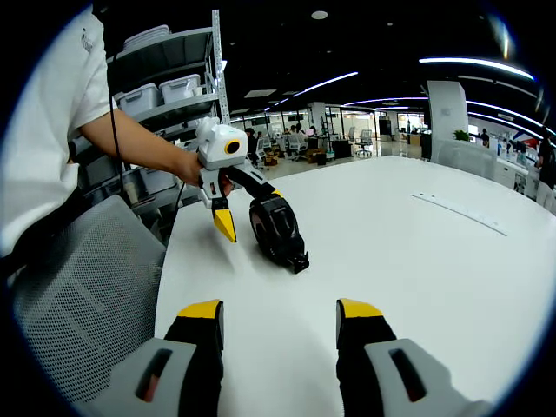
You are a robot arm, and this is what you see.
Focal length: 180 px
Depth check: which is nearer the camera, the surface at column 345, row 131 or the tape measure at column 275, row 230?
The tape measure at column 275, row 230 sits closer.

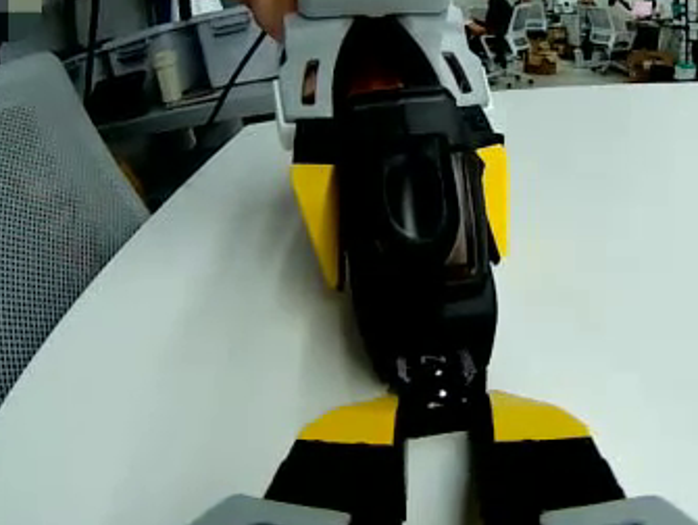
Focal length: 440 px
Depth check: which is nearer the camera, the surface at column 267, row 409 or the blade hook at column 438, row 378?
The blade hook at column 438, row 378 sits closer.

